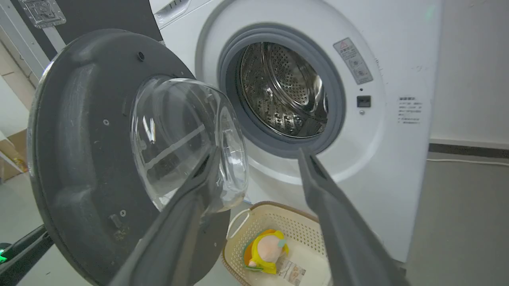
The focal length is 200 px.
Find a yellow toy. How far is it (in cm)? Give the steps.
Position in the image: (267, 247)
Edge pixels: (254, 270), (279, 231)
Span in the image = √((279 − 254)² + (270 − 231)²) = 46 px
True span ≈ 12.7 cm
Distance from the camera = focal length × true span ÷ span in the image = 200 × 12.7 ÷ 46 = 55.2 cm
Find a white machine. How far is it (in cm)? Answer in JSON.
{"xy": [320, 66], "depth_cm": 34.8}
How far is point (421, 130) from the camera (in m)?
0.296
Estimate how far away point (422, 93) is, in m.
0.269
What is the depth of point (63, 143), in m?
0.195
